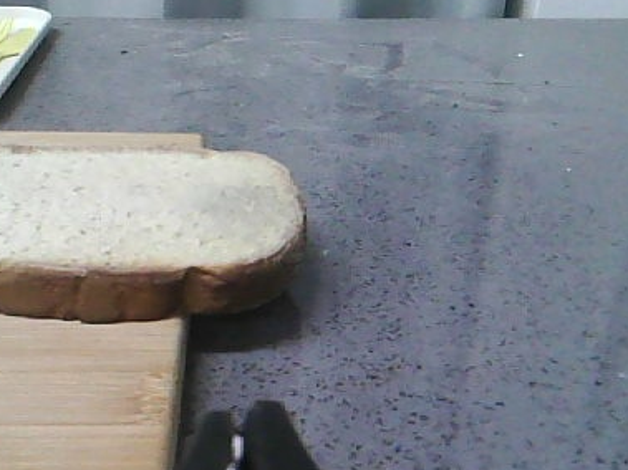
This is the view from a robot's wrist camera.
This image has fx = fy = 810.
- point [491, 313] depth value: 0.30 meters
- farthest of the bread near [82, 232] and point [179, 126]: point [179, 126]
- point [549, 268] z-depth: 0.33 meters
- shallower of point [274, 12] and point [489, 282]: point [489, 282]
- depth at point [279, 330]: 0.28 meters
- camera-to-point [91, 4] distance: 0.72 meters
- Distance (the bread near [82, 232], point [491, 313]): 0.15 meters
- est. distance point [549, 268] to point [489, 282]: 0.03 meters
